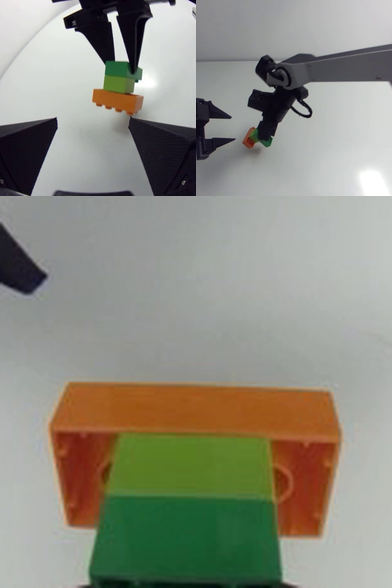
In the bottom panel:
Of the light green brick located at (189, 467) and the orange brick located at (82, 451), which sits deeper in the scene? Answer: The more distant is the orange brick.
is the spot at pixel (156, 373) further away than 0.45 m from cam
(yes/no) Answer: no
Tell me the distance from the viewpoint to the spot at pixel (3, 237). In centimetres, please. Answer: Around 12.4 cm.
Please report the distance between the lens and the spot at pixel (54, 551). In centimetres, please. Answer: About 20.4 cm from the camera.
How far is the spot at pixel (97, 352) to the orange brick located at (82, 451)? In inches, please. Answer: Best guess: 3.9 in.
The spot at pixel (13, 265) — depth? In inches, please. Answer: Roughly 4.8 in.
